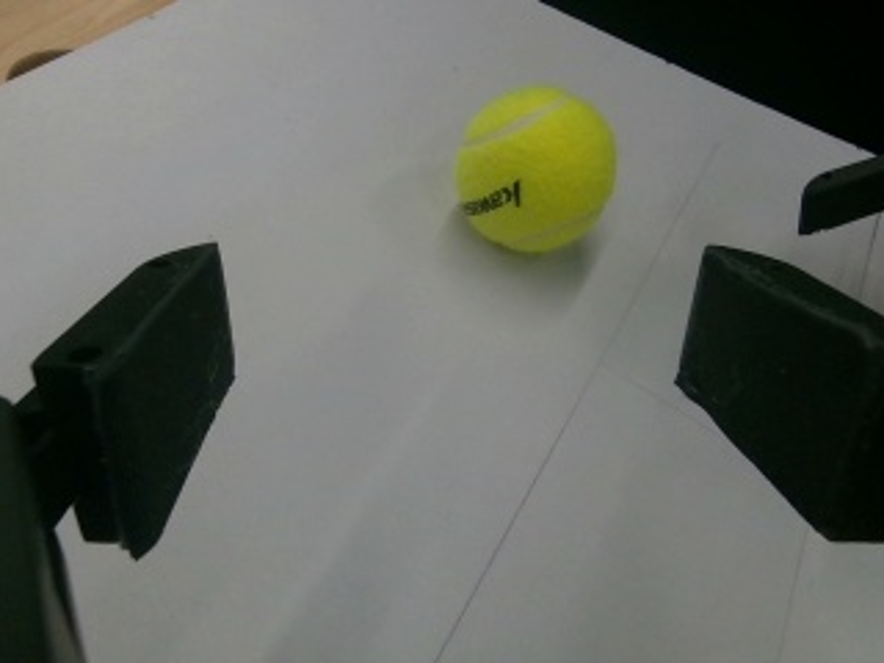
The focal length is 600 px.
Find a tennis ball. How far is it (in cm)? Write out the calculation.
Position in the image: (534, 156)
Edges: (535, 87), (535, 252)
Size in the image = 252 - 87 = 165 px
True size ≈ 6.4 cm
Depth = focal length * true size / size in the image = 600 * 6.4 / 165 = 23.3 cm
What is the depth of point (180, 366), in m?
0.087
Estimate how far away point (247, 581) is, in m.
0.177
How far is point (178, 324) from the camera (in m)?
0.085
